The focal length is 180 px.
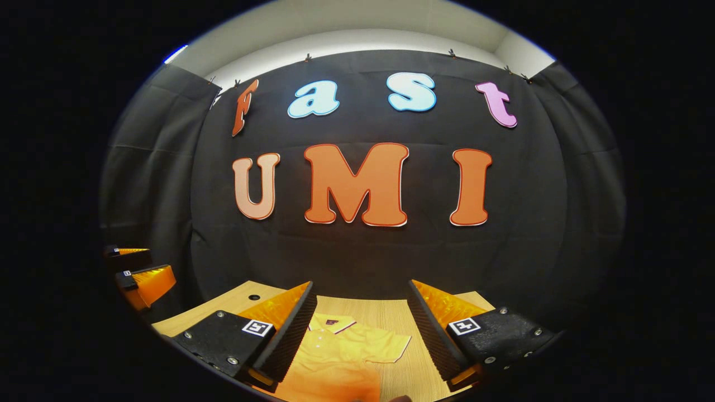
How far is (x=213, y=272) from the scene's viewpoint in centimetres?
64.9

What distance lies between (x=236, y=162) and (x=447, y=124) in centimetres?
89.3

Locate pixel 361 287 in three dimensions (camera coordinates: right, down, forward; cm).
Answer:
(1.2, 37.4, 65.4)

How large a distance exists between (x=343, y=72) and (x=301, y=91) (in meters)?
0.19

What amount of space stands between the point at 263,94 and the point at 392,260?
99.6cm

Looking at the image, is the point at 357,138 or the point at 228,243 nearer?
the point at 357,138

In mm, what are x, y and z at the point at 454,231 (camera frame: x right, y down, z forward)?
(335, 103, 556)

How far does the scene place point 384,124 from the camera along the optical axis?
543 mm

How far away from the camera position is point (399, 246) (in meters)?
0.60

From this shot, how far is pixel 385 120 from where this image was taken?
53.9 centimetres

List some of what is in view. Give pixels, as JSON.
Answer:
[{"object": "shirt", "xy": [335, 357]}]

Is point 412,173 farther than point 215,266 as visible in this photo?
No

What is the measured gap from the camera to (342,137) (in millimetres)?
573

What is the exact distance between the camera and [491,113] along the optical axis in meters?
0.45

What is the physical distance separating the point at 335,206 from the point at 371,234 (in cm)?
16.3

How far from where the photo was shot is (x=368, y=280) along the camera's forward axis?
2.109 feet

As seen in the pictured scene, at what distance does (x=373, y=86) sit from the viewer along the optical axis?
0.52 meters
